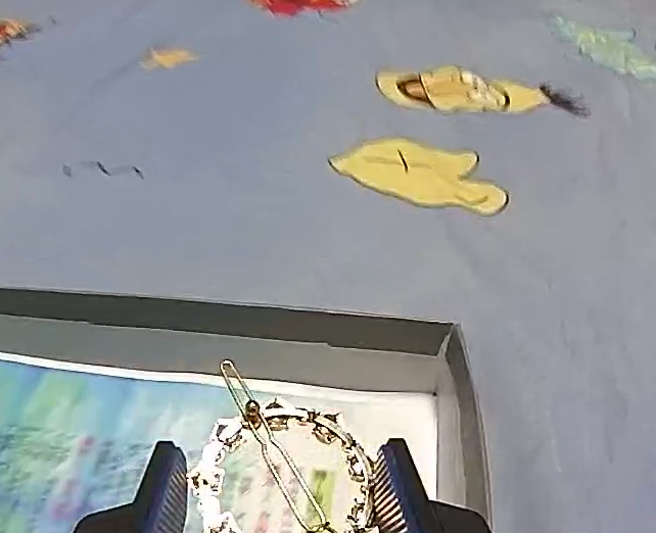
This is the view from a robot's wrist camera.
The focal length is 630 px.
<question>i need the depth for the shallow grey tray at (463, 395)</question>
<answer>18.6 cm</answer>
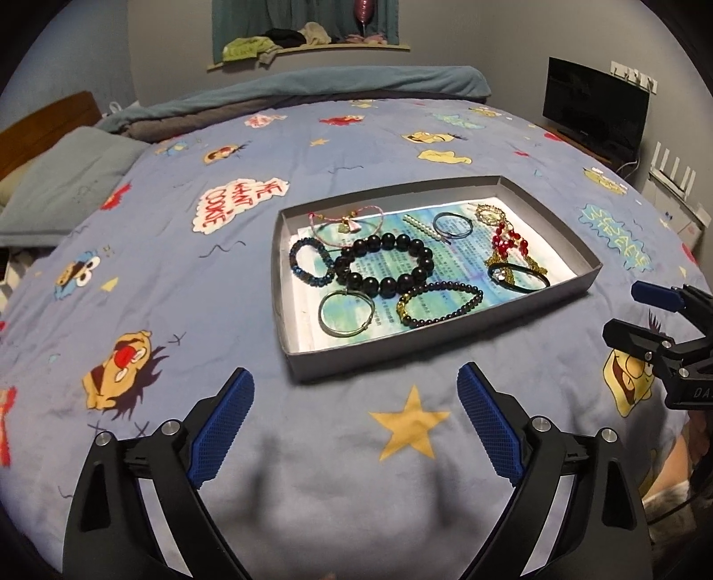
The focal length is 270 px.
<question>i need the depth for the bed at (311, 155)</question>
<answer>47.1 cm</answer>
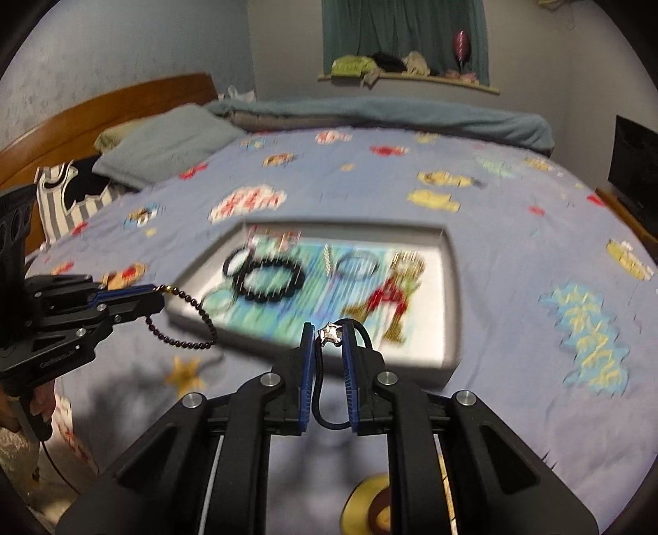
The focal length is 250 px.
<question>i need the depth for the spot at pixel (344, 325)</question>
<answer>12.4 cm</answer>
